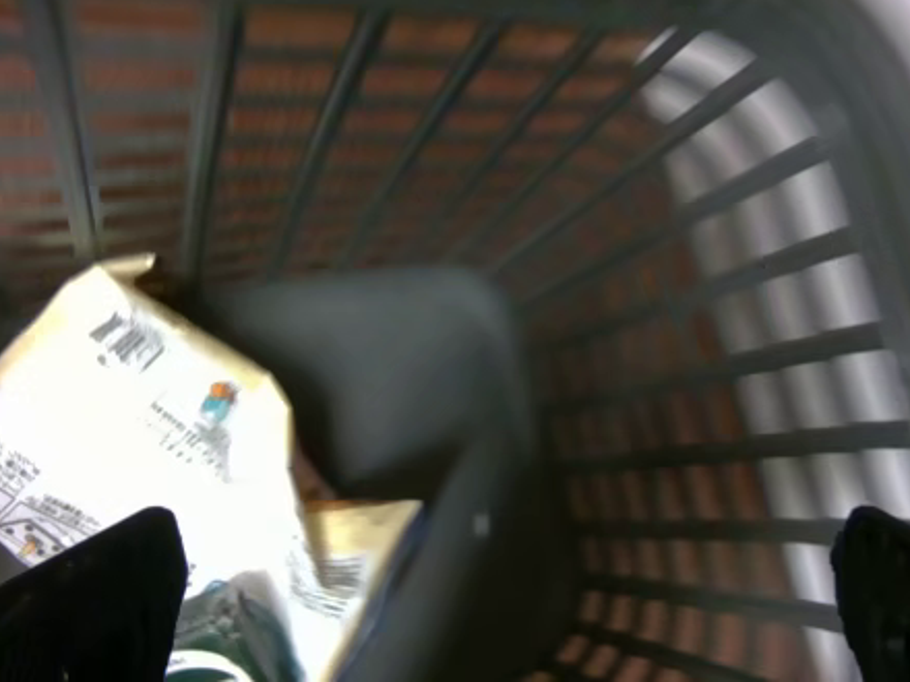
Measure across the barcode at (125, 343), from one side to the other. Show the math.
Physical size ≈ 1.9 cm
Edge pixels: (121, 364), (132, 316)
Size in the image = √((132 − 121)² + (364 − 316)²) = 49 px
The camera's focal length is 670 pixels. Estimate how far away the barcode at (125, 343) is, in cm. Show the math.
Depth = focal length × physical size / size in the image = 670 × 1.9 / 49 = 26.0 cm
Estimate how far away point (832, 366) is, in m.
0.254
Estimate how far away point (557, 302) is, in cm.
37.2
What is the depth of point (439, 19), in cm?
18.6
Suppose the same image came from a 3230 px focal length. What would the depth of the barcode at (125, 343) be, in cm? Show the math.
Depth = focal length × physical size / size in the image = 3230 × 1.9 / 49 = 125.2 cm
